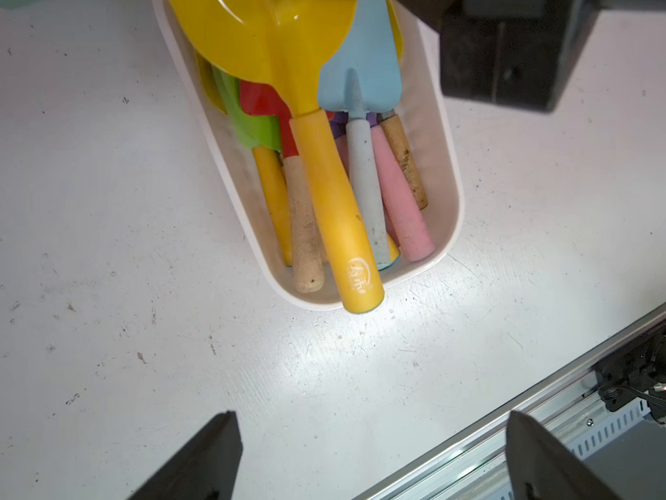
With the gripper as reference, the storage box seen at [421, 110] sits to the right.
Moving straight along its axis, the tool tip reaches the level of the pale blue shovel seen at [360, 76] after 20 cm.
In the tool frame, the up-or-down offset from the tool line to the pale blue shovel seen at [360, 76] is 9 cm up.
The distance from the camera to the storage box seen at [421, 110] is 26 cm.
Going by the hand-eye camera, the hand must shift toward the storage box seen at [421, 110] up.
